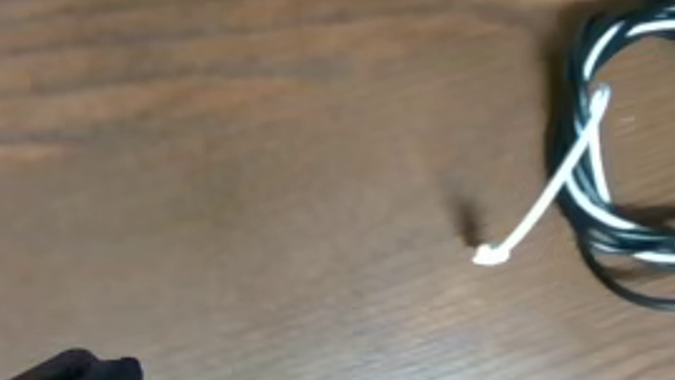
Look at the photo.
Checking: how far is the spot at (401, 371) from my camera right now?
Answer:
32.6 centimeters
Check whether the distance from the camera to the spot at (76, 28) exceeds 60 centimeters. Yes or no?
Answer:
no
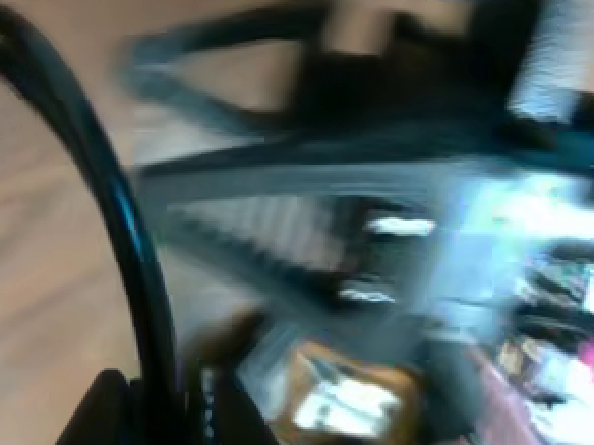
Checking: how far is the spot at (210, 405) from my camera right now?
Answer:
8.2 centimeters
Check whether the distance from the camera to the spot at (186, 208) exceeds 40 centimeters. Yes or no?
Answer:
no
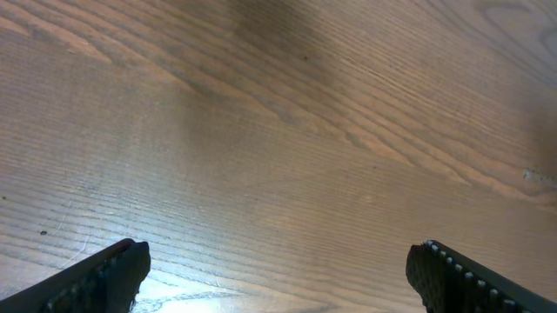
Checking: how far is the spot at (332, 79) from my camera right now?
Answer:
31.5 centimeters
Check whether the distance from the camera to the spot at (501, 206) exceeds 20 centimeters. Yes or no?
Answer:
yes
